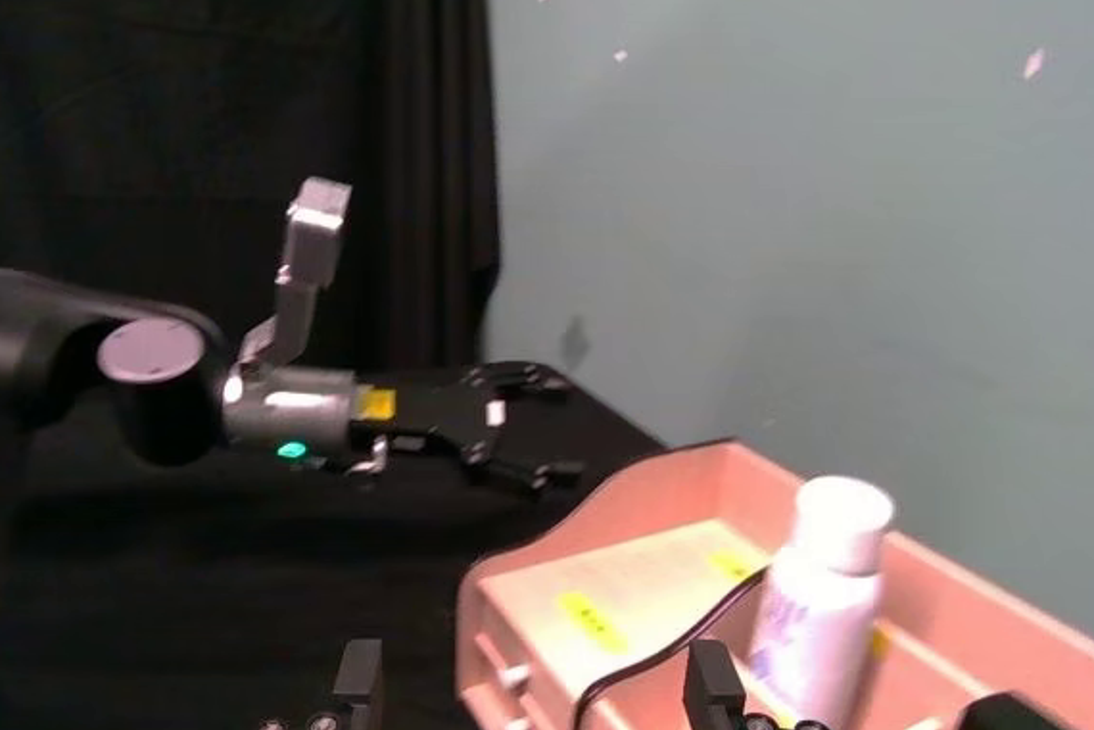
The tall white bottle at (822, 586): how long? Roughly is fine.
~10 cm
